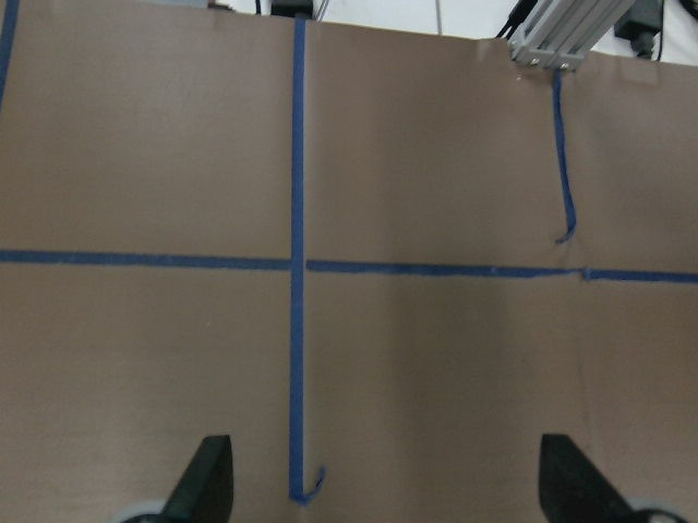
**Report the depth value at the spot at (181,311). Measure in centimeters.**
I'd estimate 37.9 centimeters.

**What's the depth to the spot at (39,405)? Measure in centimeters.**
Somewhere near 34.8 centimeters.

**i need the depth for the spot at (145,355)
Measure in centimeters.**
Its depth is about 36.7 centimeters.

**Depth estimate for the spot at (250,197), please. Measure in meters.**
I'd estimate 0.411 meters.

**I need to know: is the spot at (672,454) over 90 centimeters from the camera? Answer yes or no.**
no

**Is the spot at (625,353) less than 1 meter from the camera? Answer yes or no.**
yes

